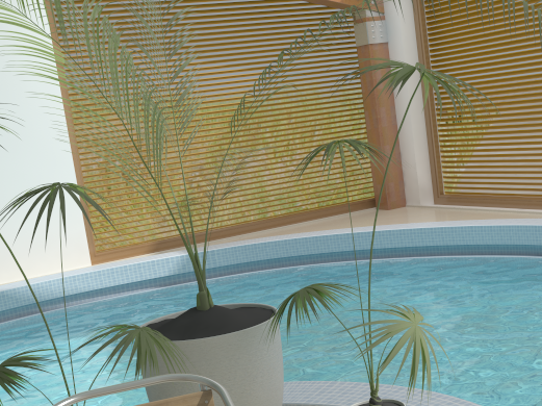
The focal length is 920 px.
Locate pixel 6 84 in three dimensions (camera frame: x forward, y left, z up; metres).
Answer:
(10.39, 2.88, 1.28)

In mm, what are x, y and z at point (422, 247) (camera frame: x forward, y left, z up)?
(10039, -1667, -484)

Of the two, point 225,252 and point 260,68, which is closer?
point 225,252

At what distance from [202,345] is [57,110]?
7.25 meters

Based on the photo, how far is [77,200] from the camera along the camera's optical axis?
3155 millimetres

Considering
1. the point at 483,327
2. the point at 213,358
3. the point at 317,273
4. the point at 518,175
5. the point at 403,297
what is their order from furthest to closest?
the point at 518,175 → the point at 317,273 → the point at 403,297 → the point at 483,327 → the point at 213,358

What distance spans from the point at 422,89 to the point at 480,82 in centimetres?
90

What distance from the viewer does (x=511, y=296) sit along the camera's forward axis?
25.1 ft

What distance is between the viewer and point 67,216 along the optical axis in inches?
422

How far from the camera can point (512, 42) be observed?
10859mm

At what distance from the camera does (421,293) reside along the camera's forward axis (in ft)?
27.1

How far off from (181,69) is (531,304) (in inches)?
163

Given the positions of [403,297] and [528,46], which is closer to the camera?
[403,297]

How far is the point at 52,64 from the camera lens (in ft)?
34.8

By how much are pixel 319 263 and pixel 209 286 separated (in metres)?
1.31

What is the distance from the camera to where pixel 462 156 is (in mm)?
12023

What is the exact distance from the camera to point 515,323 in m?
6.78

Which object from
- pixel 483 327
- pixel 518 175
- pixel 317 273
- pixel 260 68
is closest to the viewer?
pixel 483 327

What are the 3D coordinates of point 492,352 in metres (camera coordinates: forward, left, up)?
(6.13, -1.50, -1.01)

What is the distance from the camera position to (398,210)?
39.9 ft

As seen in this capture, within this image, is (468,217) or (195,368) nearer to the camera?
(195,368)

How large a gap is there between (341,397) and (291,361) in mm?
2026

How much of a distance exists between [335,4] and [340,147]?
8568 millimetres
